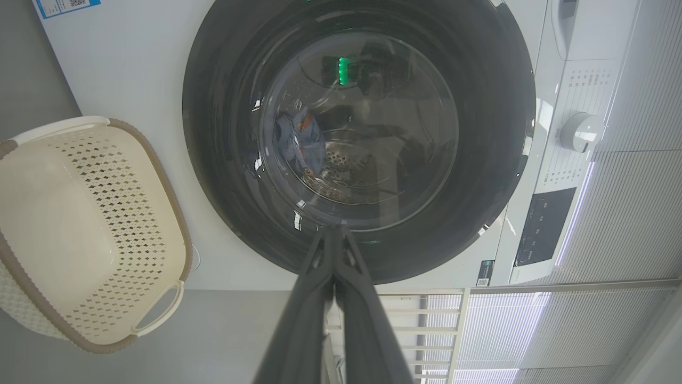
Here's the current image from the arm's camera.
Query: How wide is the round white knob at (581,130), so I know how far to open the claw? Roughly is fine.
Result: Approximately 6 centimeters.
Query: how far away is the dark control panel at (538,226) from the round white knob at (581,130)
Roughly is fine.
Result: ~17 centimeters
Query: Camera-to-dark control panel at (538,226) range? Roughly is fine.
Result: Approximately 46 centimeters.
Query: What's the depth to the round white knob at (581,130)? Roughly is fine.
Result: Its depth is about 37 centimeters.
